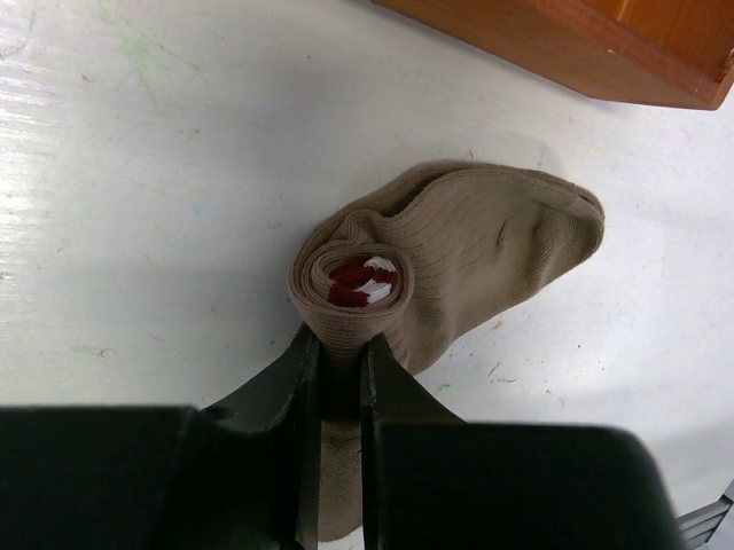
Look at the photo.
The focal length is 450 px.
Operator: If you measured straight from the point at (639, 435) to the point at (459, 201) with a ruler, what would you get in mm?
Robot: 305
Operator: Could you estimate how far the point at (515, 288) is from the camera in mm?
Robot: 191
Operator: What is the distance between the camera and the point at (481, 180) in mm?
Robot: 161
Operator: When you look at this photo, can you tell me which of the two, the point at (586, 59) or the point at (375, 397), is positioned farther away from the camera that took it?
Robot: point at (586, 59)
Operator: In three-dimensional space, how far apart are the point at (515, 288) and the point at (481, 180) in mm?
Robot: 54
